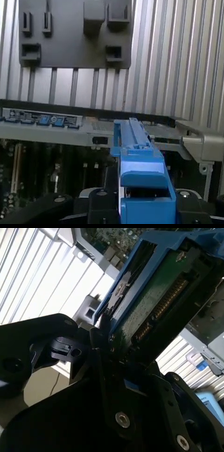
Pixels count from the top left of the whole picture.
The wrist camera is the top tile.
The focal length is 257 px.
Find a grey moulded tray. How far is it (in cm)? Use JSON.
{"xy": [74, 10], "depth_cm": 46.9}
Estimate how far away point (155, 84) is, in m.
0.501
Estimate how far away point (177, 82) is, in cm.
50.6
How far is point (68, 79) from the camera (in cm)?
47.8
